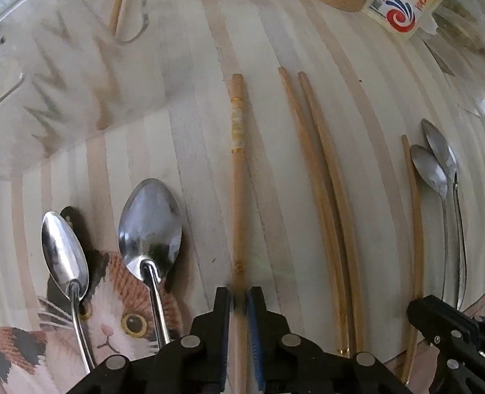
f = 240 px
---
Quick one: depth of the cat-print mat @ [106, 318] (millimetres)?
114

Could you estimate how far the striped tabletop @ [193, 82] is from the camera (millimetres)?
141

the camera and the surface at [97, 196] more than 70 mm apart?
yes

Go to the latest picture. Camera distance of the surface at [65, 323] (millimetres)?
110

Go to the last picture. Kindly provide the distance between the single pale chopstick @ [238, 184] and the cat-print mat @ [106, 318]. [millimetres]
111

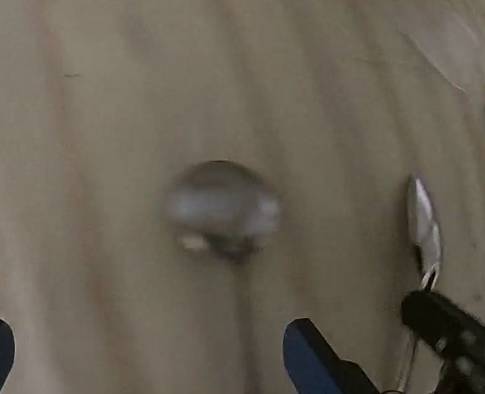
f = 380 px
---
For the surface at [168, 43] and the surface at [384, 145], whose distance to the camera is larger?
surface at [384, 145]

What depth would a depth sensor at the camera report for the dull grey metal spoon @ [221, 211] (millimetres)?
154

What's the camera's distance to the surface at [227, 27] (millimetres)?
165

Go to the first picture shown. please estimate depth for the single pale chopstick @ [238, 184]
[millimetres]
131

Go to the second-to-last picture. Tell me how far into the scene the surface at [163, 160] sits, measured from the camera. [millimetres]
132

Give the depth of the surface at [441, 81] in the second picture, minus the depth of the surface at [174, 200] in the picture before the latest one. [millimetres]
75

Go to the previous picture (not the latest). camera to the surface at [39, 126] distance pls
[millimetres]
114

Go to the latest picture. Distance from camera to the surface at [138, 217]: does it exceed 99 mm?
yes

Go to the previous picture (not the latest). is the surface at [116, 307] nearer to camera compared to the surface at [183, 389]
no

